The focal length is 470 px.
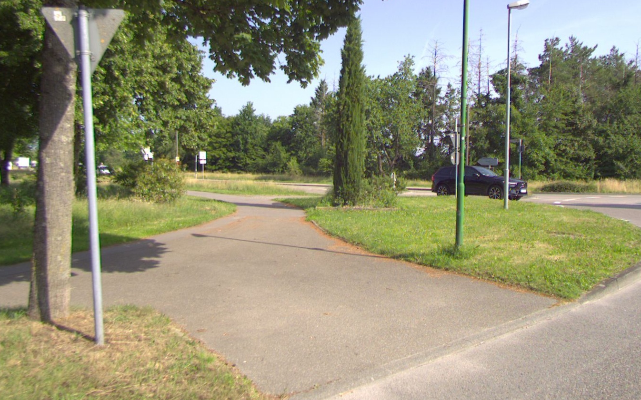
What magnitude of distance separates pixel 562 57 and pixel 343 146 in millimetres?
46287

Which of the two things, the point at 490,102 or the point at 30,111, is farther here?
the point at 490,102

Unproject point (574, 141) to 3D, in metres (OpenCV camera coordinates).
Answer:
(25.20, -5.65, 46.27)

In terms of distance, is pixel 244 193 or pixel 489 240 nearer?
pixel 489 240

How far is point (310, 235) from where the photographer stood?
10878 mm

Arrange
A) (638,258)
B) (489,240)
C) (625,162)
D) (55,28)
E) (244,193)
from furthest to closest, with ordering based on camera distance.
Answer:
(625,162), (244,193), (489,240), (638,258), (55,28)

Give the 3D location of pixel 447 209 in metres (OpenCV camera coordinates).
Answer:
(3.87, 0.28, 14.36)

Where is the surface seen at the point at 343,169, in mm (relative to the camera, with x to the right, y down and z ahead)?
(775, -1014, 16244)

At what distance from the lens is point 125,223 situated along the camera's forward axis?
1143 cm

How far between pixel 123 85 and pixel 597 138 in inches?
1835

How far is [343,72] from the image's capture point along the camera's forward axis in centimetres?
1624

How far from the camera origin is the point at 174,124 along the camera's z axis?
17.0m

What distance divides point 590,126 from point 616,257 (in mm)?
45364

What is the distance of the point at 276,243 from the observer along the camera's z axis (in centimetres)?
961

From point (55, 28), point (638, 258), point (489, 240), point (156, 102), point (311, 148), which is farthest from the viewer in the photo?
point (311, 148)

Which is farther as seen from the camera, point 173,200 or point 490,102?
point 490,102

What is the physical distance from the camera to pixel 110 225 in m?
10.9

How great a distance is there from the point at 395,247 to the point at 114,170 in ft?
64.0

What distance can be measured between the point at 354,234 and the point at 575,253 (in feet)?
14.3

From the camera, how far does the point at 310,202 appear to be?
18869 millimetres

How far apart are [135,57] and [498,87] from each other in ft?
146

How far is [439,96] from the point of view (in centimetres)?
5676

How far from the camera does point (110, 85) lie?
12.0 metres
